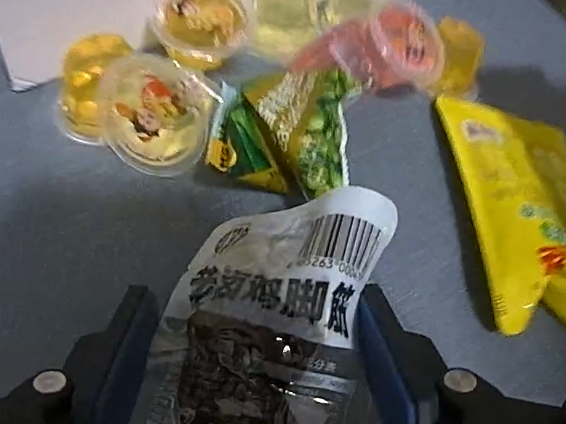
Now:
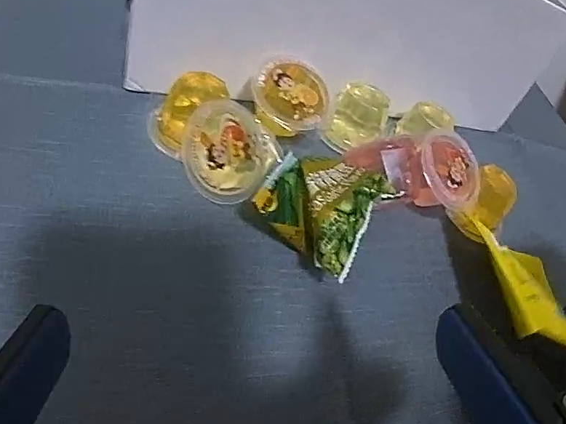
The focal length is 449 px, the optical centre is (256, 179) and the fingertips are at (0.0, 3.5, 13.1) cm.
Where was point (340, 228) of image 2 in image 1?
[321, 152]
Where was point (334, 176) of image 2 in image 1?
[286, 92]
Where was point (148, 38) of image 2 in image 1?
[17, 24]
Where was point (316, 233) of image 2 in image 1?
[295, 169]
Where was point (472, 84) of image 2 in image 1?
out of view
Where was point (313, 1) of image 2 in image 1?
out of view
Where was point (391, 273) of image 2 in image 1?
[391, 175]
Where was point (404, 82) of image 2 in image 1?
out of view
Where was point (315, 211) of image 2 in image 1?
[284, 144]
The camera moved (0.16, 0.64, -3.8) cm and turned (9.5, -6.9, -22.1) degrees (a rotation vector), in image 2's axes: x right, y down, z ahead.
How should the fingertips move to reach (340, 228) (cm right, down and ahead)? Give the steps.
Same point in image 1: (321, 152)
Lens distortion: small
Without the rotation = (321, 152) rotated by (-9.5, 6.9, 22.1) degrees = (368, 263)
Disparity in y = 263 − 228 = 35 px
Pixels from centre = 263 − 179 = 84 px
Depth = (focal length × move down − pixels from centre × move ahead) ÷ disparity = (449 × 0.64 − 84 × (-3.8)) ÷ 35 = (287.36 − (-319.2)) ÷ 35 = 606.56 ÷ 35 = 17.3 cm
Right of the camera = (x − centre x) × depth ÷ focal length = (340 − 256) × 17.3 ÷ 449 = 3.2 cm
Down from the camera = (y − centre y) × depth ÷ focal length = (228 − 179) × 17.3 ÷ 449 = 1.9 cm
From the fingertips = (right, down, depth) − fingertips = (3.2, 1.9, 17.3) − (0.0, 3.5, 13.1) = (3.2, -1.6, 4.2) cm
Would the fingertips close on that exact spot? no
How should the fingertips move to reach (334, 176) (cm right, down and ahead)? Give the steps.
Same point in image 1: (286, 92)
Lens distortion: small
Without the rotation = (286, 92) rotated by (-9.5, 6.9, 22.1) degrees = (356, 193)
Disparity in x = 356 − 334 = 22 px
Pixels from centre = 356 − 256 = 100 px
Depth = (focal length × move right − pixels from centre × move ahead) ÷ disparity = (449 × 0.16 − 100 × (-3.8)) ÷ 22 = (71.84 − (-380)) ÷ 22 = 451.84 ÷ 22 = 20.5 cm
Right of the camera = (x − centre x) × depth ÷ focal length = (334 − 256) × 20.5 ÷ 449 = 3.6 cm
Down from the camera = (y − centre y) × depth ÷ focal length = (176 − 179) × 20.5 ÷ 449 = -0.1 cm
From the fingertips = (right, down, depth) − fingertips = (3.6, -0.1, 20.5) − (0.0, 3.5, 13.1) = (3.6, -3.6, 7.4) cm
Would the fingertips close on that exact spot? no
